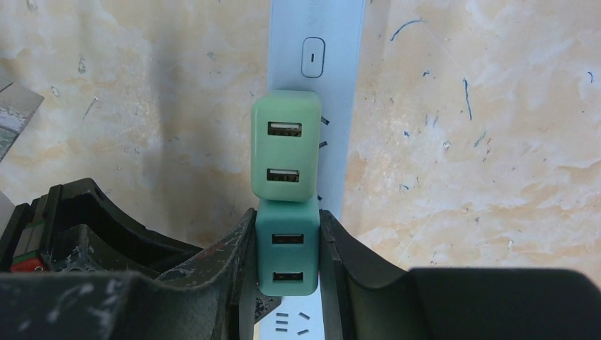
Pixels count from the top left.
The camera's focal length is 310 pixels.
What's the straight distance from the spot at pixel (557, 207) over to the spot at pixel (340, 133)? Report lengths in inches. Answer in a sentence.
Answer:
The real-world distance between the spot at pixel (557, 207) and the spot at pixel (340, 133) is approximately 6.1 inches.
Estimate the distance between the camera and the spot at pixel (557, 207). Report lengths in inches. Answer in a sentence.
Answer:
The spot at pixel (557, 207) has a depth from the camera of 7.6 inches.
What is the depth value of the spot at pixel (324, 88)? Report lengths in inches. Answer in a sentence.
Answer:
In this image, the depth of the spot at pixel (324, 88) is roughly 5.9 inches.
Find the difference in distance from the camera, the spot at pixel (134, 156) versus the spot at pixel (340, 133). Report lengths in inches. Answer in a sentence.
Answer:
Subtracting the depth of the spot at pixel (340, 133) from that of the spot at pixel (134, 156) gives 1.5 inches.
